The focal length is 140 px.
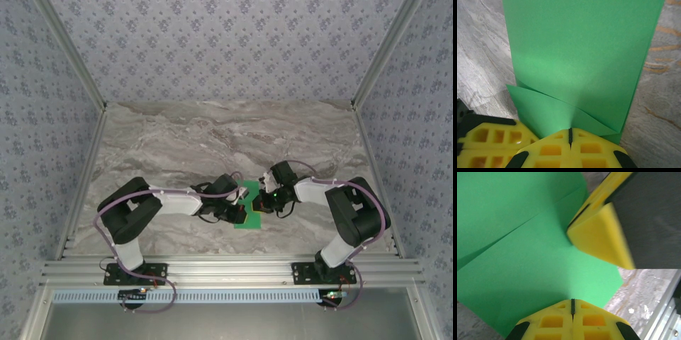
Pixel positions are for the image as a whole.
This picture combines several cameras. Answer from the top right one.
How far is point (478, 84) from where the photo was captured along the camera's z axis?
0.226 m

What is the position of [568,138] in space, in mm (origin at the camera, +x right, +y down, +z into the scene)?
(-1, 30, 76)

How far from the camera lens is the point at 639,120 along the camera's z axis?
0.197 feet

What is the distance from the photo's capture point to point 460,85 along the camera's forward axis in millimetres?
359

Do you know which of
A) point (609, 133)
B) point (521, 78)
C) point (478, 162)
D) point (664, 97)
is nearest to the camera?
point (664, 97)

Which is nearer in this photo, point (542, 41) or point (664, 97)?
point (664, 97)

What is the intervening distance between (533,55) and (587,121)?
5.8 cm

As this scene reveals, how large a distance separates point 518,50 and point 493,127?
0.066 metres

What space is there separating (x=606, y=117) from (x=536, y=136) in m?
0.082

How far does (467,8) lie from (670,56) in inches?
7.77

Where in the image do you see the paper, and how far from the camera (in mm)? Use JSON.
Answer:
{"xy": [579, 52], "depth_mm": 70}

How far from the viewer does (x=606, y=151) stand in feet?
0.204

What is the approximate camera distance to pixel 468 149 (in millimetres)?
94

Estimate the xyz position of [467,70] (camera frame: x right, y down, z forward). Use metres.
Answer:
(-0.188, -0.024, 0.249)

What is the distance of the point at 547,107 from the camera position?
10.5cm

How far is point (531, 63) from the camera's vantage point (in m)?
0.103

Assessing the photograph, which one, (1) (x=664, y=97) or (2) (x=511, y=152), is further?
(2) (x=511, y=152)

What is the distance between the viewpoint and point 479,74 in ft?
0.664
